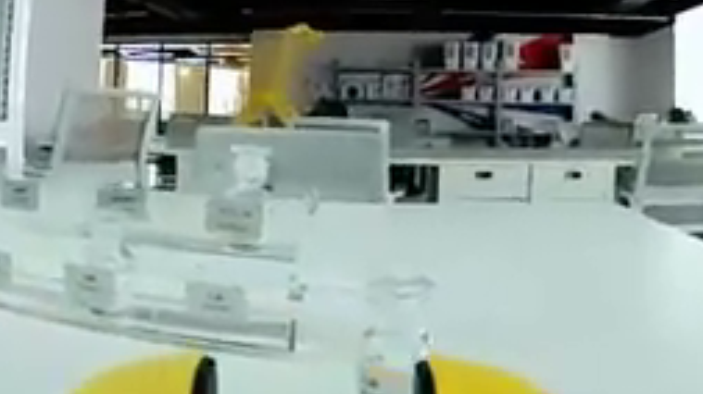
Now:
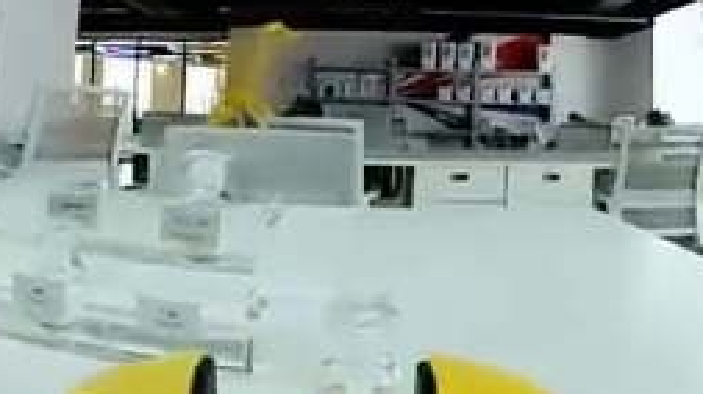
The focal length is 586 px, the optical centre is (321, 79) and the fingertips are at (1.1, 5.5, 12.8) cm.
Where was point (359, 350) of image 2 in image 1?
[400, 321]
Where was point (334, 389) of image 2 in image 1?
[376, 359]
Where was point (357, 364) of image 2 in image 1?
[397, 335]
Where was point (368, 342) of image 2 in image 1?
[408, 313]
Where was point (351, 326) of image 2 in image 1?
[392, 298]
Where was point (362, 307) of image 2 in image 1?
[402, 283]
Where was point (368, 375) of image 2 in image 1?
[407, 346]
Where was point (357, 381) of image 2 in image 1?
[396, 352]
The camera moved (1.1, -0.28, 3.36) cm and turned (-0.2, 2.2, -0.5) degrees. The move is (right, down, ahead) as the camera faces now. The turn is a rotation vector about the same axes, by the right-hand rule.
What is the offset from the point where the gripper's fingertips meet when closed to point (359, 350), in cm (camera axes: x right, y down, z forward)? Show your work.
Same point in image 1: (400, 321)
Lens distortion: too large to triangulate
Depth by eye ≈ 27.7 cm
Right of the camera ≈ 2.0 cm
Down from the camera ≈ 14.0 cm
Offset = (right, down, depth) − fingertips = (2.0, 14.0, 27.7) − (1.1, 5.5, 12.8) = (0.9, 8.5, 14.9) cm
Between the fingers? no
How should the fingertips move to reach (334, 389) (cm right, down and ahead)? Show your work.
Same point in image 1: (376, 359)
Lens distortion: too large to triangulate
Depth by eye ≈ 27.2 cm
Right of the camera ≈ 0.7 cm
Down from the camera ≈ 16.1 cm
Offset = (right, down, depth) − fingertips = (0.7, 16.1, 27.2) − (1.1, 5.5, 12.8) = (-0.4, 10.6, 14.4) cm
Between the fingers? no
